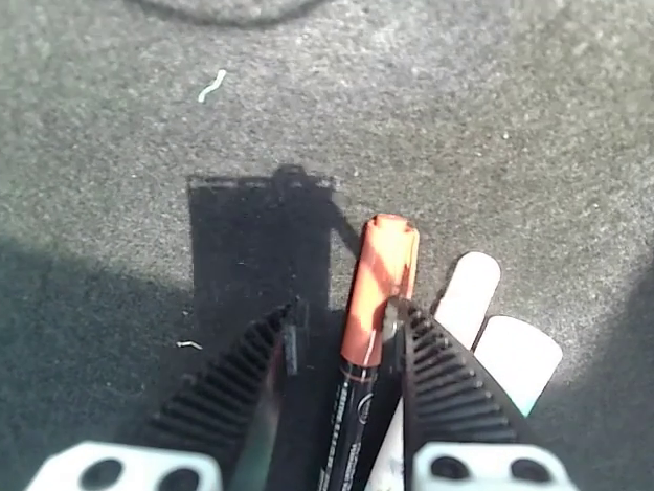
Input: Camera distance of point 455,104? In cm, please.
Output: roughly 12.3 centimetres
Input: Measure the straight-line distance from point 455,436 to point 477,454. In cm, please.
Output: roughly 0.7 centimetres
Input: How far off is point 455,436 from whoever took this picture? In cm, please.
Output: roughly 8.4 centimetres
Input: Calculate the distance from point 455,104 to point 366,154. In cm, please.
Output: roughly 2.6 centimetres
